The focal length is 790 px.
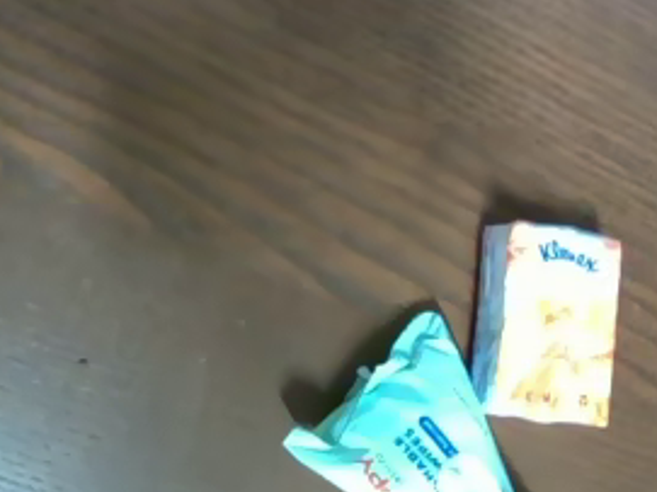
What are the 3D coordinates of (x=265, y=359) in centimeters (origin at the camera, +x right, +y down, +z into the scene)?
(-2.5, 4.4, 30.2)

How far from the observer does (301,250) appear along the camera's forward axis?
309mm

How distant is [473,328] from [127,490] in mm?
151

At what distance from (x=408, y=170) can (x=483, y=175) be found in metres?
0.033

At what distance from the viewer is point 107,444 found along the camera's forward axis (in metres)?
0.283

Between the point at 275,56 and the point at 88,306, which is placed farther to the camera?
the point at 275,56

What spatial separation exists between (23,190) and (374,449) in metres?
0.157

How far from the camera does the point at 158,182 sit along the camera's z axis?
0.967 ft

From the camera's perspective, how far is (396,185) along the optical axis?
32.2 centimetres

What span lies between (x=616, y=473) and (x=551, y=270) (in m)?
0.103

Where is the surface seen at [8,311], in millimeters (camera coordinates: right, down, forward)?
(-116, 24, 276)

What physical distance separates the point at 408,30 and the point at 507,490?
0.606 feet

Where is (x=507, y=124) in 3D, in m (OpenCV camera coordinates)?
(0.075, -0.051, 0.338)

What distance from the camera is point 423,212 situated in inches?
12.78

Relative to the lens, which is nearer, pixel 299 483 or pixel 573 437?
pixel 299 483

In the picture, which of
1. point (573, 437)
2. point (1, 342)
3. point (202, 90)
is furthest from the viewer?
point (573, 437)

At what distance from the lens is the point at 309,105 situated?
31.4 centimetres

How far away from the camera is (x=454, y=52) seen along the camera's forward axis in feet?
1.094

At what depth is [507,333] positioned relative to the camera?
30.0 centimetres

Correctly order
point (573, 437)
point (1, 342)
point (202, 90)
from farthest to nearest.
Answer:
point (573, 437), point (202, 90), point (1, 342)

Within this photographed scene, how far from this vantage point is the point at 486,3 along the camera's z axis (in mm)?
339

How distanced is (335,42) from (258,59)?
0.033m

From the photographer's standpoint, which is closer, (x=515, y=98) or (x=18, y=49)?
(x=18, y=49)
